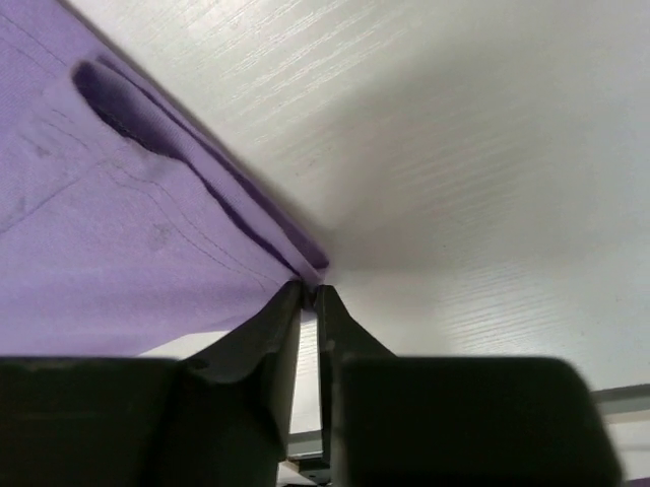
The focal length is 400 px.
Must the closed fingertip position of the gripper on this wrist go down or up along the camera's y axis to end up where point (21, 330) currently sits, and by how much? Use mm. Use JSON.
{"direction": "down", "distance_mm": 24}

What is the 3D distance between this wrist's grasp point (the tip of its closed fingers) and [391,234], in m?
0.04

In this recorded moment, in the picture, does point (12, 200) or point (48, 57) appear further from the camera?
point (12, 200)

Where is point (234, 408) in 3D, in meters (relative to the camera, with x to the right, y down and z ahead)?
(-0.012, 0.021, 0.053)

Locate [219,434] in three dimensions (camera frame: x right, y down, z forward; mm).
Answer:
(-15, 26, 55)

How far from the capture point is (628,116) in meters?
0.11

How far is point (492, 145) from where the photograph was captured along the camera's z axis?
0.399ft

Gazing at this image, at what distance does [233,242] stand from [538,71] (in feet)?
0.36

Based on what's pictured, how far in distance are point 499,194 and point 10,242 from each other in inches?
7.38

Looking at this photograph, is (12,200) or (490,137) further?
(12,200)

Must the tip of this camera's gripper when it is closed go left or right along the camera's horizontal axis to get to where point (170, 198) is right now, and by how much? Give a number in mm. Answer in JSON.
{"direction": "left", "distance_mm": 47}

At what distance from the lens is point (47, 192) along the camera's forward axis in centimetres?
14.0

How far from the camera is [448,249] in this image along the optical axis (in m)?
0.15

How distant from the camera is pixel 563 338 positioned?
19.0cm

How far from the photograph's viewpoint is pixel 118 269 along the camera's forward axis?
163mm

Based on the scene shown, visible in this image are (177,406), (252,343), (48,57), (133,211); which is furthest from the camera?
(133,211)

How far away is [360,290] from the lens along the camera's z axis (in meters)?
0.17

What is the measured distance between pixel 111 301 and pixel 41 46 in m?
0.11

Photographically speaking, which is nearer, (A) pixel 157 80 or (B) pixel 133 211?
(A) pixel 157 80

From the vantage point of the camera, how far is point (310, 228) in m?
0.15

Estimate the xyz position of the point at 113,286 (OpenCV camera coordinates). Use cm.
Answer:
(-9.1, 1.6, 17.0)

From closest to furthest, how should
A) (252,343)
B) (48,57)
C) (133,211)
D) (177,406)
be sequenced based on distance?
(177,406) → (252,343) → (48,57) → (133,211)

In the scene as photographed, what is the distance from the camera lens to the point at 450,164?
0.418ft

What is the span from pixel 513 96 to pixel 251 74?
74 mm

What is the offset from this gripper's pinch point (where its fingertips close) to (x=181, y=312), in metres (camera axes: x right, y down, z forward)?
(-0.058, 0.012, 0.029)

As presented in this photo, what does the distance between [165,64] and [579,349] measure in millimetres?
217

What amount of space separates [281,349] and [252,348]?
0.43 inches
